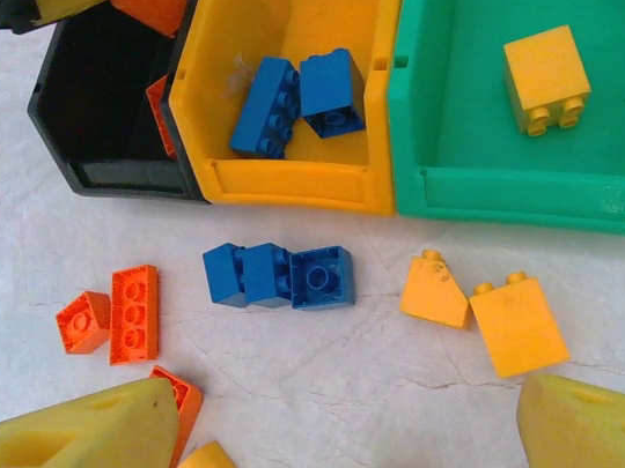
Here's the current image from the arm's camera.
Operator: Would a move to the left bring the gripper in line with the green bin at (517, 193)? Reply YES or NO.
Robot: NO.
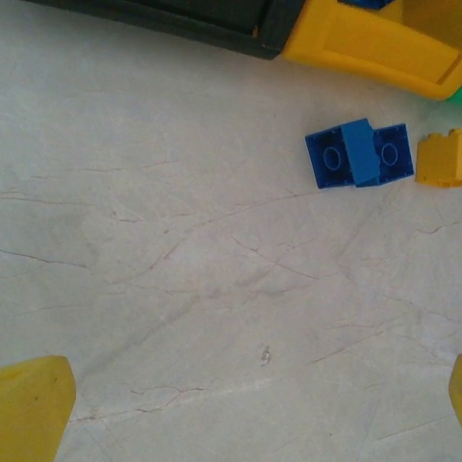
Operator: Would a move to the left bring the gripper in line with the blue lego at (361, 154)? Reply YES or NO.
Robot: NO.
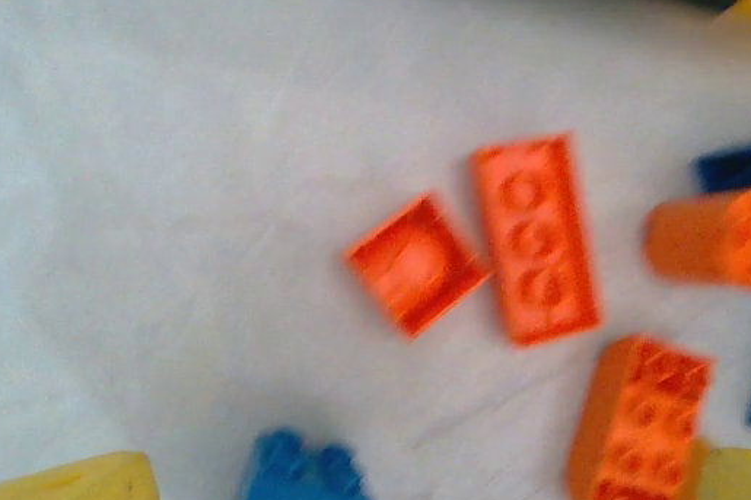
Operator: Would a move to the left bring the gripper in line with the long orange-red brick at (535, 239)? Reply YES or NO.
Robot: NO.
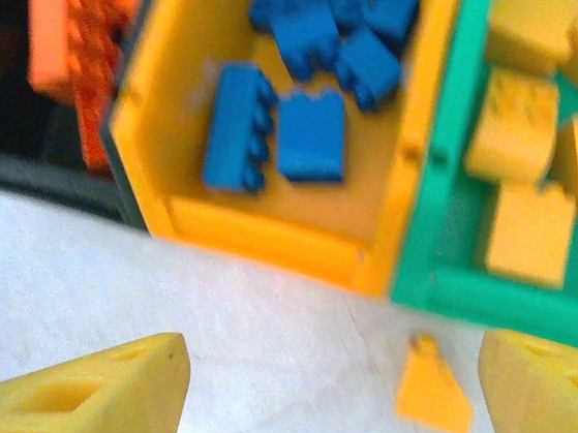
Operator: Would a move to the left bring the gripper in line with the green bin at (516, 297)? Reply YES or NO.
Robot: NO.
